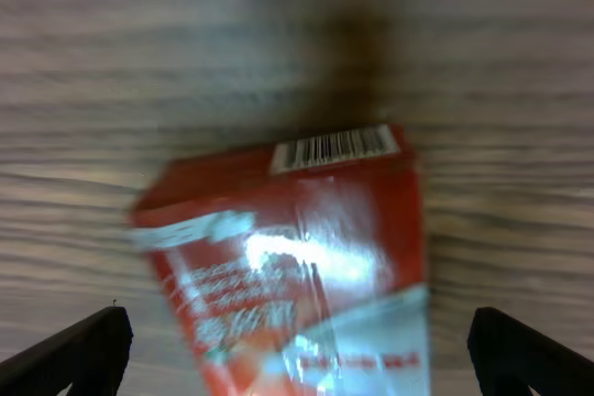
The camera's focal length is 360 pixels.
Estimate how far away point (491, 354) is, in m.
0.084
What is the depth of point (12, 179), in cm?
11.8
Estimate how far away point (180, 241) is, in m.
0.089
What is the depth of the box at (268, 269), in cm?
9.2
